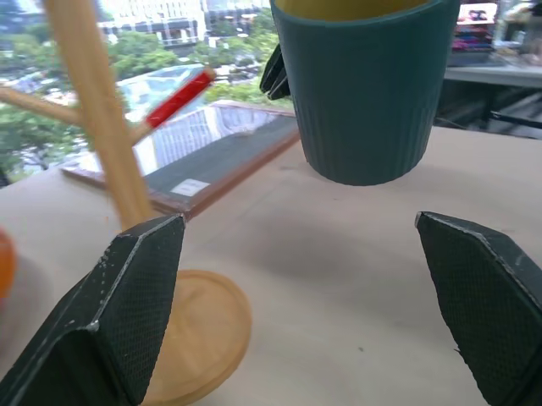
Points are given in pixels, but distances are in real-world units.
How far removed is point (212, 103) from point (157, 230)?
71.4cm

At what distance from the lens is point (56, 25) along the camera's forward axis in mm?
128

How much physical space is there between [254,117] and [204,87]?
18.20 inches

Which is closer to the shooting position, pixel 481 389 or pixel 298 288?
pixel 481 389

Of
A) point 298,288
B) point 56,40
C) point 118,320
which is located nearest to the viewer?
point 118,320

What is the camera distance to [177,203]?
15.17 inches

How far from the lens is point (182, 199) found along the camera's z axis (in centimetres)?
39.1

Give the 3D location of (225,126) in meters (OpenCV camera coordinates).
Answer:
(-0.082, -0.142, 0.602)

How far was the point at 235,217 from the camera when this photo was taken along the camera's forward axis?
0.364 meters

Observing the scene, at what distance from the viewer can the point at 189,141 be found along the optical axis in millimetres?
552

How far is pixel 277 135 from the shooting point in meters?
0.541

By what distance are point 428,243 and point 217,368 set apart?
6.62 inches

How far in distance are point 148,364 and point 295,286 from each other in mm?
210

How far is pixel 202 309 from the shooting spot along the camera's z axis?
0.243 metres

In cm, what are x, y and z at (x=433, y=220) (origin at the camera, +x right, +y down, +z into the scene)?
(4.5, 0.4, 9.3)

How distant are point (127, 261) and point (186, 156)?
1.485 feet

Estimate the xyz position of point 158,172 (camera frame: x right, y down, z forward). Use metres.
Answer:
(-0.155, -0.044, 0.460)

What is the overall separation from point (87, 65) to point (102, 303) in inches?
4.81

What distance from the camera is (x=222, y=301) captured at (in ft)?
0.824

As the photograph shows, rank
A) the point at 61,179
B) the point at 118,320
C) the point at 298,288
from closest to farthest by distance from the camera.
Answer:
the point at 118,320
the point at 298,288
the point at 61,179

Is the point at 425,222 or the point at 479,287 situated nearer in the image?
the point at 479,287

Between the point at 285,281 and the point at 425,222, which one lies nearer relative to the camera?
the point at 425,222

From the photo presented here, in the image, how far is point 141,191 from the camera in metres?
0.177
